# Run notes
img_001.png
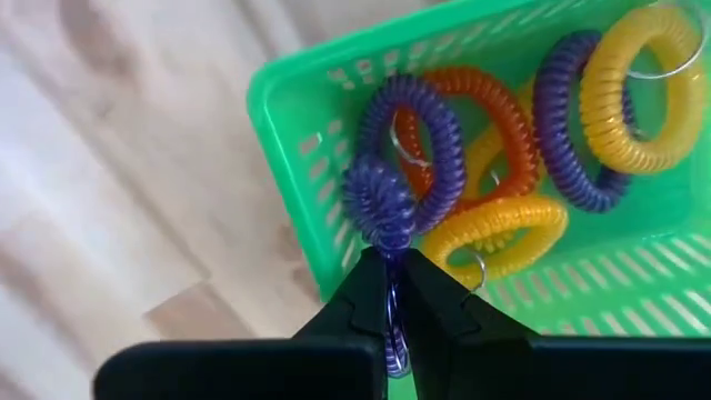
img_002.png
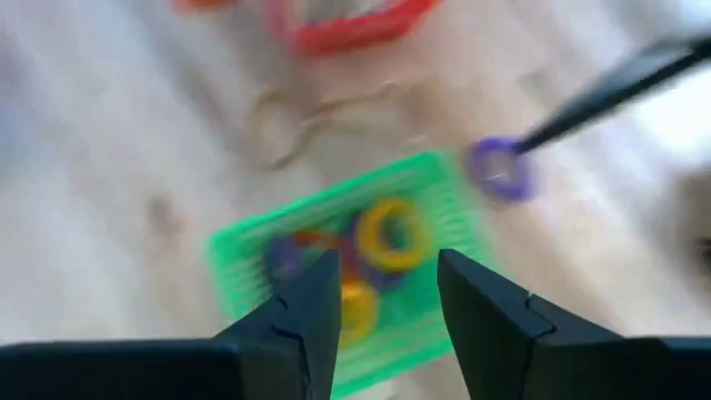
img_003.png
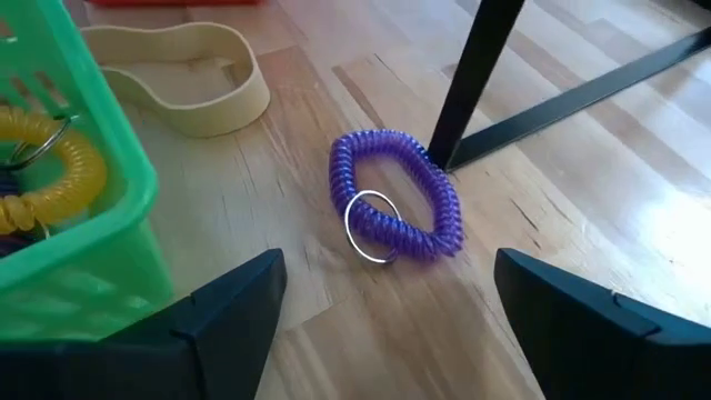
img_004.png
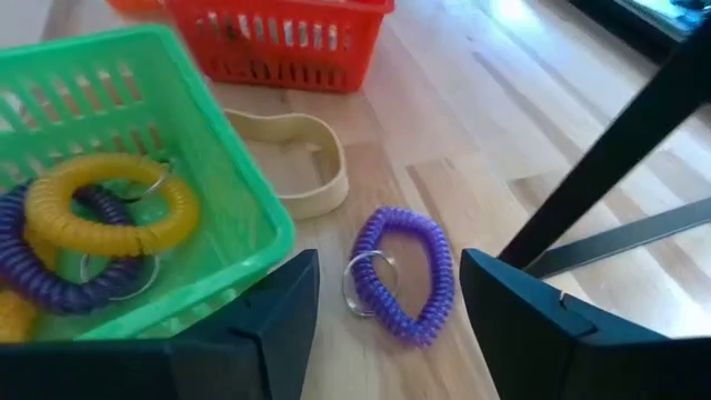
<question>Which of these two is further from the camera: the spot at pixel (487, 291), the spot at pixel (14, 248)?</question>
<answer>The spot at pixel (14, 248)</answer>
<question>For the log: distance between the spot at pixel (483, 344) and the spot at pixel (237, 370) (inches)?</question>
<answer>Roughly 2.6 inches</answer>
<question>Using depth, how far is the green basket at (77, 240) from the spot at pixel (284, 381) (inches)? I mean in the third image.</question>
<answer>Roughly 2.5 inches</answer>
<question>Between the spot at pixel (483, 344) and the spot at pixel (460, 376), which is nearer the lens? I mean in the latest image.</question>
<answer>The spot at pixel (483, 344)</answer>
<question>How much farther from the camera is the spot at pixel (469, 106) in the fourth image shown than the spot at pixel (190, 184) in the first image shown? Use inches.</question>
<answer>2.8 inches</answer>
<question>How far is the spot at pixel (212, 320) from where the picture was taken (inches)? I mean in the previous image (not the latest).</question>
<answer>Roughly 2.5 inches</answer>
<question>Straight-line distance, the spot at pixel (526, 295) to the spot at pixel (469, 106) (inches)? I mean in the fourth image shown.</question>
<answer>Roughly 6.6 inches</answer>
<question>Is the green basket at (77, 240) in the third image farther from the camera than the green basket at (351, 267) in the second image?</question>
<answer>No</answer>
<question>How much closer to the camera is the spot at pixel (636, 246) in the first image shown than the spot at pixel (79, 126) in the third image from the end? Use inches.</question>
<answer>4.5 inches</answer>
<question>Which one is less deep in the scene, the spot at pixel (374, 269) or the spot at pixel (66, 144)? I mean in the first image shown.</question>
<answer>The spot at pixel (374, 269)</answer>
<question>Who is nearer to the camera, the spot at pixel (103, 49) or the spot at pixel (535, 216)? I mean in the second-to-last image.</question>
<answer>The spot at pixel (535, 216)</answer>
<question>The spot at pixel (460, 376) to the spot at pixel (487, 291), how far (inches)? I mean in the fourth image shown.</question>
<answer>Roughly 2.1 inches</answer>
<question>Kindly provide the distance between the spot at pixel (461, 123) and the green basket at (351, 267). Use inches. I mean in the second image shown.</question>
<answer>Roughly 5.4 inches</answer>
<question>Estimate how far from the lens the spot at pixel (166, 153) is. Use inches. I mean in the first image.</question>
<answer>Roughly 5.7 inches</answer>
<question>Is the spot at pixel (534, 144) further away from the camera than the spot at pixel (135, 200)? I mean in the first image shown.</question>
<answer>No</answer>
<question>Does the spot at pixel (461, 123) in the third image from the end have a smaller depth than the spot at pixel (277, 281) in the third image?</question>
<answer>No</answer>
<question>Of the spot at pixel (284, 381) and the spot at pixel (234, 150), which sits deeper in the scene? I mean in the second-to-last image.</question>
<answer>The spot at pixel (234, 150)</answer>
